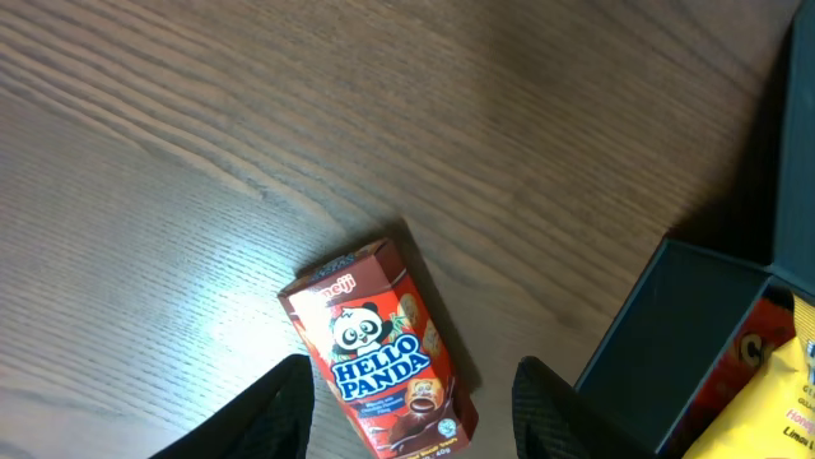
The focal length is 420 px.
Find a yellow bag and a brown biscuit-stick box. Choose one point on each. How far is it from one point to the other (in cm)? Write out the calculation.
Yellow bag: pixel (762, 427), depth ≈ 22.6 cm
Brown biscuit-stick box: pixel (352, 304), depth ≈ 24.2 cm
Offset across the image ≈ 23.7 cm
Depth offset = 24.2 - 22.6 = 1.6 cm
Straight-line distance = √(offset across the image² + depth offset²) = √(23.7² + 1.6²) = 23.8 cm
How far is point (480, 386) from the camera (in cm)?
30.3
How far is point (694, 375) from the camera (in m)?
0.226
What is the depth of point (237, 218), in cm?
26.9
